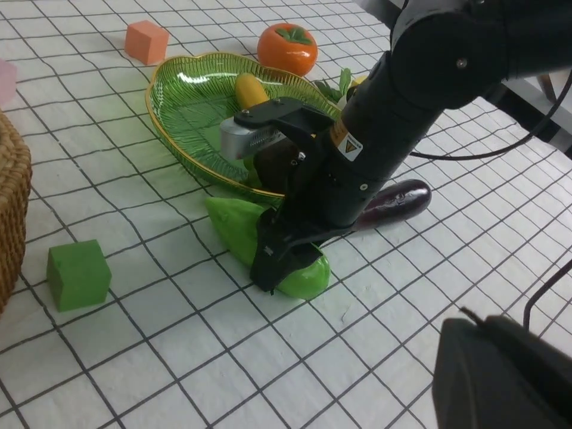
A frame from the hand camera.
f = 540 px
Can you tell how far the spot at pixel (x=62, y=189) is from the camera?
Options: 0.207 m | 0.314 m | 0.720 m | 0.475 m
0.475 m
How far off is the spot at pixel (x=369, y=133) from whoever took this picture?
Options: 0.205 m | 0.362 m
0.362 m
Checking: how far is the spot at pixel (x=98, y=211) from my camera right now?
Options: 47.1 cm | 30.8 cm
47.1 cm
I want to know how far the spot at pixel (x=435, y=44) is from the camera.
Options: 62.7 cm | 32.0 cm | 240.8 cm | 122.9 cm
32.0 cm
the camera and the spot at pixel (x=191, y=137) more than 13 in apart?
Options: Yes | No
Yes
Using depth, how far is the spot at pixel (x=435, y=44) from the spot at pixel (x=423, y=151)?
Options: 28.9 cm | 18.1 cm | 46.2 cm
46.2 cm
